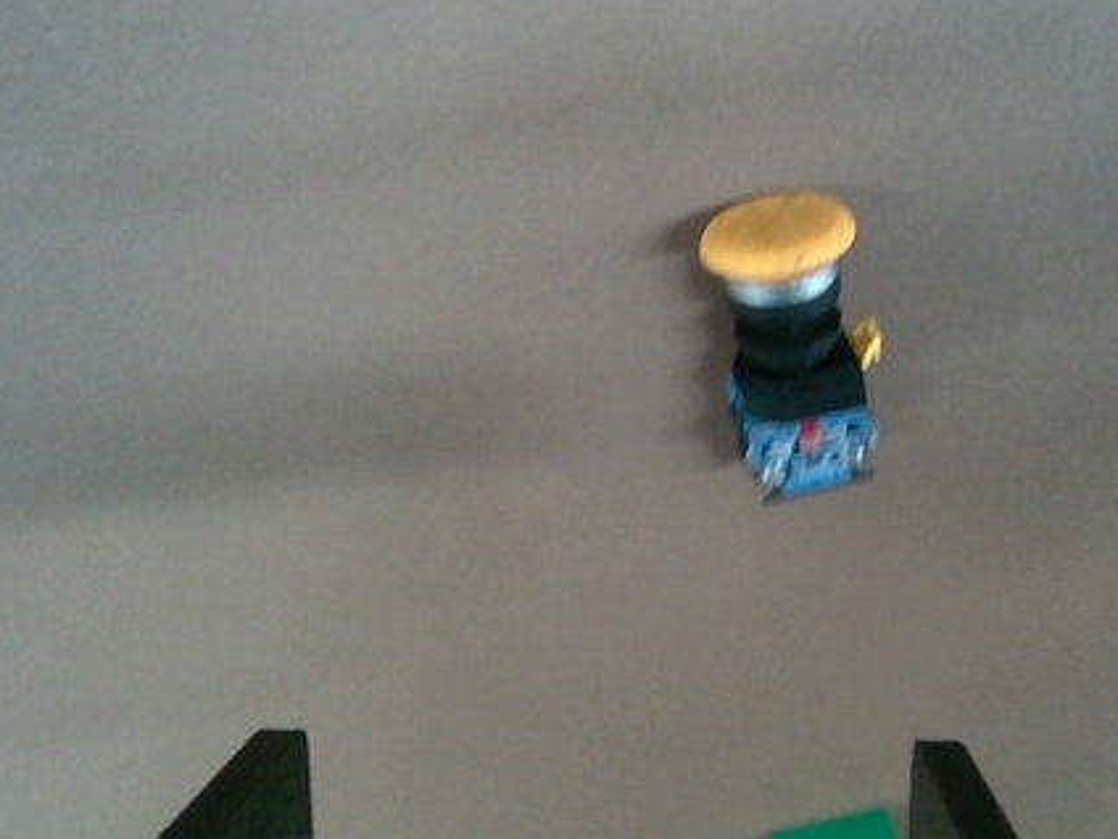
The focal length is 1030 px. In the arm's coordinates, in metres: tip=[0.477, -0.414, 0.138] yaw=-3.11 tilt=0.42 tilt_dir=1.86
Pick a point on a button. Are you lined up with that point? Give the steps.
Button: pixel (789, 341)
Where the gripper would land: (579, 386)
Error right in the picture ≈ 0.054 m
Error up in the picture ≈ 0.023 m
Picture right, in the arm's axes = (cos(yaw), sin(yaw)) = (cos(-3.11), sin(-3.11)) = (-1.000, -0.032)
Picture up, in the arm's axes = (-sin(yaw), cos(yaw)) = (0.032, -1.000)
Move = error right * picture right + error up * picture up = 0.054 * (-1.000, -0.032) + 0.023 * (0.032, -1.000) = (-0.053, -0.025) m
Target = tip + move = (0.477, -0.414) + (-0.053, -0.025) = (0.424, -0.439) m
Distance to move = sqrt((-0.053)^2 + (-0.025)^2) = 0.059 m
Lined up (within 0.02 m)? 0.059 >= 0.02, so no
